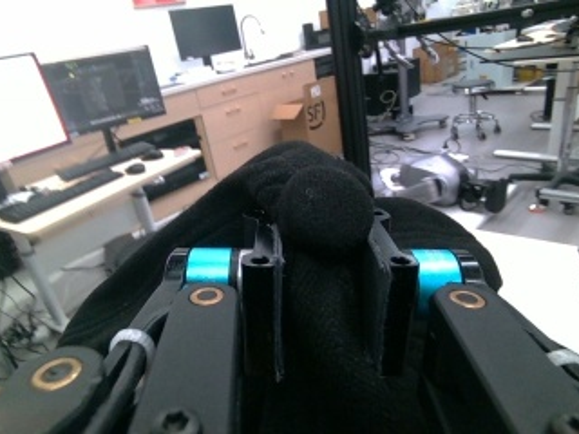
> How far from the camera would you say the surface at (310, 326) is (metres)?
approx. 0.09 meters
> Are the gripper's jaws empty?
No, there is black fabric between them.
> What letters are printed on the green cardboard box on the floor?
The box is brown; it reads SF.
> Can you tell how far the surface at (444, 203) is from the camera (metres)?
approx. 2.05 meters
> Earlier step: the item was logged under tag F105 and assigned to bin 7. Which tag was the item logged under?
F105
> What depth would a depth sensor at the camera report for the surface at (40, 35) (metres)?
approx. 2.43 meters
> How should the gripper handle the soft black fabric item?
Pinch it gently but firmly and lift slowly so the fabric doesn't slip or snag.
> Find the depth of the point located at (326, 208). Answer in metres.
approx. 0.10 meters
